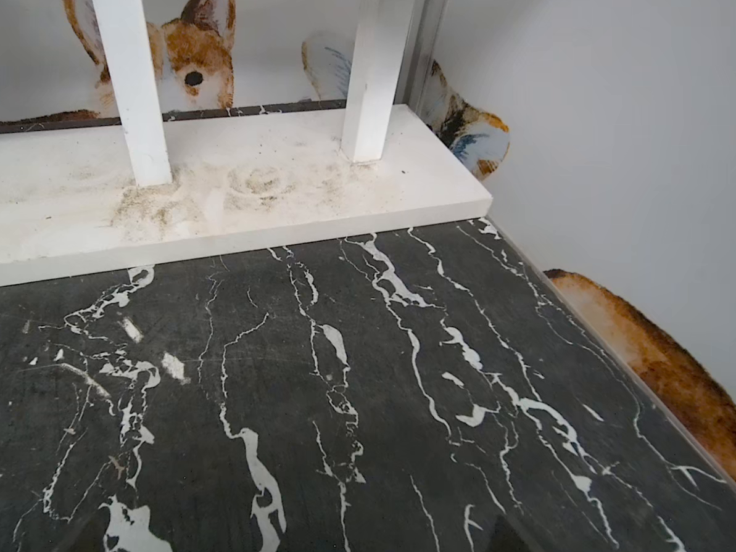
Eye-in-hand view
- Depth reading at the spot at x=51, y=25? Use cm.
- Estimated at 32.6 centimetres.
- Straight-line distance, the spot at x=640, y=299 to the spot at x=592, y=338? Use cm.
- Just about 6.5 centimetres.
- distance camera the spot at x=285, y=65
Use cm.
- I'd estimate 42.7 centimetres.
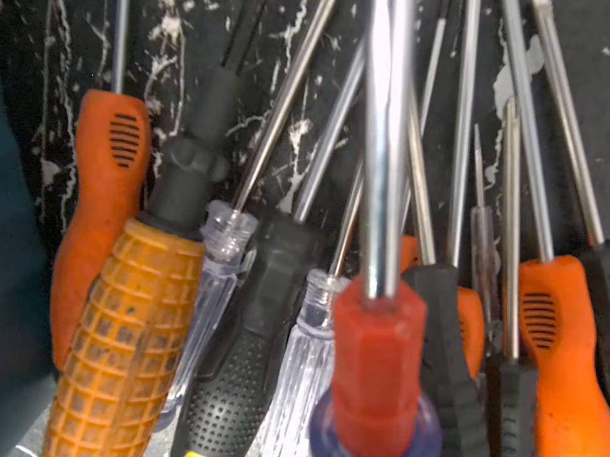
- Depth reading at the spot at x=466, y=415? Use cm.
- Estimated at 10.4 centimetres.
- Straight-line distance, the spot at x=466, y=415 to the spot at x=29, y=307? Use cm.
- Just about 12.7 centimetres.
- distance camera the spot at x=515, y=31
Use cm.
- I'd estimate 11.6 centimetres.
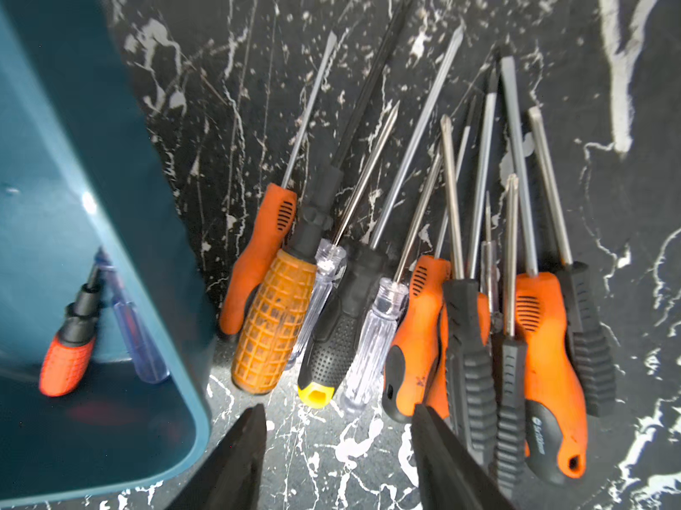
- Depth reading at the spot at x=626, y=285? Use cm.
- Estimated at 14.5 centimetres.
- Straight-line distance, the spot at x=626, y=285 to the spot at x=393, y=47? Use cm.
- Just about 16.0 centimetres.
- distance camera the spot at x=412, y=50
Use cm.
- I'd estimate 13.5 centimetres.
